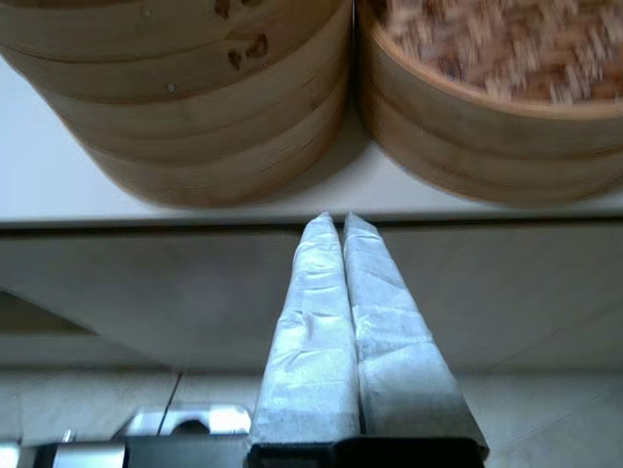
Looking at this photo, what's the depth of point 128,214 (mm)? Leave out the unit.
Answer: 374
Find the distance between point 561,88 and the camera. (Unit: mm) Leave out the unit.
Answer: 285
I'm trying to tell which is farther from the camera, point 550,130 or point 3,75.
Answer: point 3,75
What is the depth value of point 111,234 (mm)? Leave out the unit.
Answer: 396
